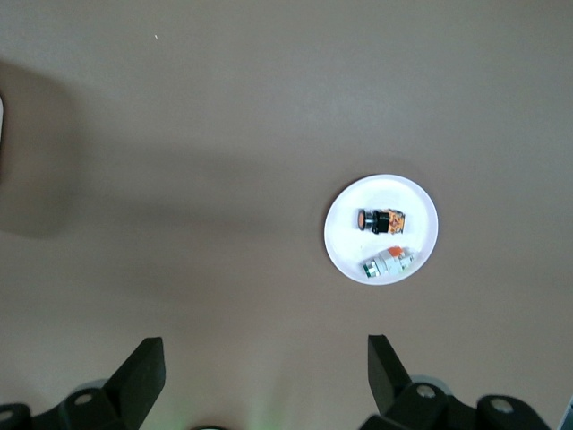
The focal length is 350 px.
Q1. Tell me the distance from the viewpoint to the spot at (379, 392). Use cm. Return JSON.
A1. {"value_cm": 13}

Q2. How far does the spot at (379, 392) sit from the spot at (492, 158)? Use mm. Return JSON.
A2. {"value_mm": 534}

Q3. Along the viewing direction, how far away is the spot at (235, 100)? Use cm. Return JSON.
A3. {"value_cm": 52}

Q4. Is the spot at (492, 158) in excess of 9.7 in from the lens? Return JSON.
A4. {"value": true}

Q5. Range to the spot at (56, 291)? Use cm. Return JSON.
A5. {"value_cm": 59}

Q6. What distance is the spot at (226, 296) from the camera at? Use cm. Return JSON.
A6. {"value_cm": 60}

